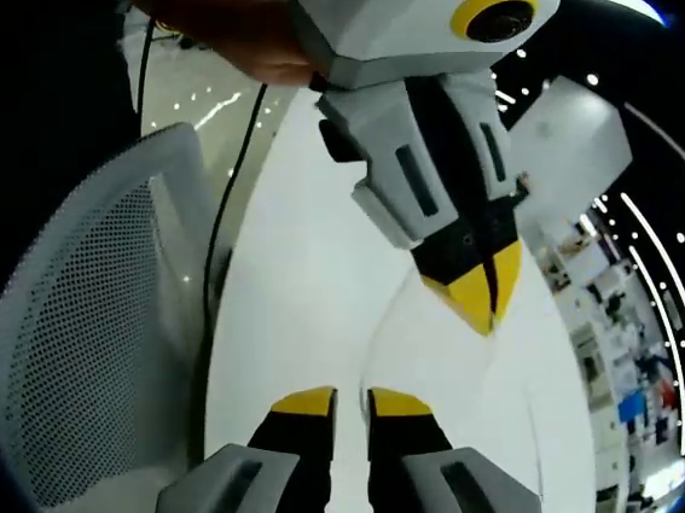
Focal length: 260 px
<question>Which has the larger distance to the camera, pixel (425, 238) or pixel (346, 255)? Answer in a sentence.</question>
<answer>I think pixel (346, 255).</answer>
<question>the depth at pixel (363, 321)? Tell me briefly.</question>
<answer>About 33.7 cm.</answer>
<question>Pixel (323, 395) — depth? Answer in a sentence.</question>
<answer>It's roughly 9.4 cm from the lens.</answer>
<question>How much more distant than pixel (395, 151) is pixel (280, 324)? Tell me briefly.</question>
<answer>Roughly 19.8 cm farther from the camera.</answer>
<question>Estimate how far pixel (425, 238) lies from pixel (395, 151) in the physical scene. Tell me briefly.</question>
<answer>Around 3.3 cm.</answer>
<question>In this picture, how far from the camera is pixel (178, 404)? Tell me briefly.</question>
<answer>Looks like 17.0 cm.</answer>
